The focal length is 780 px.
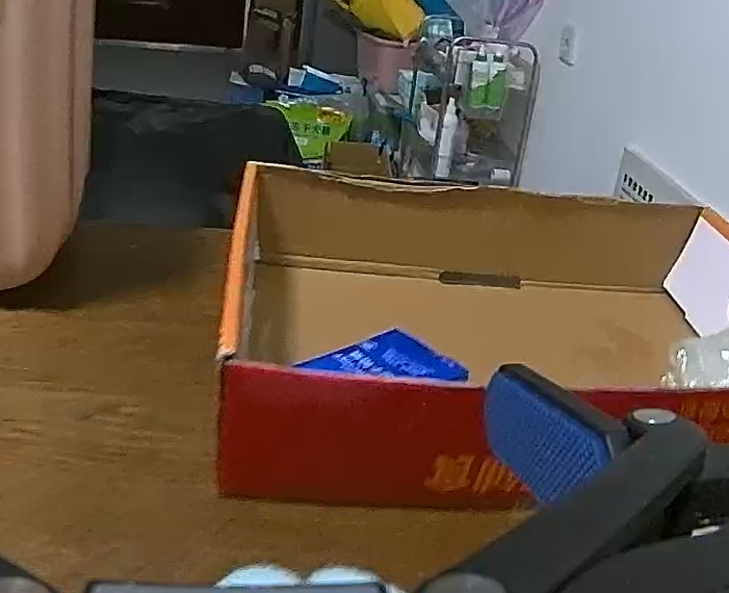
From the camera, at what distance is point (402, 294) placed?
0.496 m

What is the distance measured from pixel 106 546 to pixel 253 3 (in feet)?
14.350

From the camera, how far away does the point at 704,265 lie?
0.508 m

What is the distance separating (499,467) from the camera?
0.318 meters

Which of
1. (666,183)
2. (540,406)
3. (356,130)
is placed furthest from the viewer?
(356,130)

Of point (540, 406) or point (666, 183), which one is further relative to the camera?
point (666, 183)

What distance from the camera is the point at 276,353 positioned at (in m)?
0.419

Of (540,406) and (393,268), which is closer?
(540,406)

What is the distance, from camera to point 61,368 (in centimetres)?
37.2

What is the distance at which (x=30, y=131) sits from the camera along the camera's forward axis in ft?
1.184

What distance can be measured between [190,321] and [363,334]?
0.099 meters

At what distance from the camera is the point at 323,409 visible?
29.4 centimetres

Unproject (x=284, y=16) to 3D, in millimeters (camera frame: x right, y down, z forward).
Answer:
(-391, -1426, 3781)

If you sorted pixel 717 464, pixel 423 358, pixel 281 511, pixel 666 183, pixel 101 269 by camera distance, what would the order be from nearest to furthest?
pixel 717 464
pixel 281 511
pixel 423 358
pixel 101 269
pixel 666 183

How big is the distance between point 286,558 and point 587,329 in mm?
275

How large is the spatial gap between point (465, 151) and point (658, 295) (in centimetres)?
156.3

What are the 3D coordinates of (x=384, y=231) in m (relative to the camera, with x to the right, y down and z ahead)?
(0.013, -0.042, 0.505)

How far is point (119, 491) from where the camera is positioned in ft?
1.008

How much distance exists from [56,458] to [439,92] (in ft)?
6.167

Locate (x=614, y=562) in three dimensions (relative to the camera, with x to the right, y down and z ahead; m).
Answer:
(0.025, 0.026, 0.070)

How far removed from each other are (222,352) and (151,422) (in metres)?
0.089

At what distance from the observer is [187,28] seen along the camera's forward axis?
443.4 cm

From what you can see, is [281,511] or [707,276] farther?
[707,276]
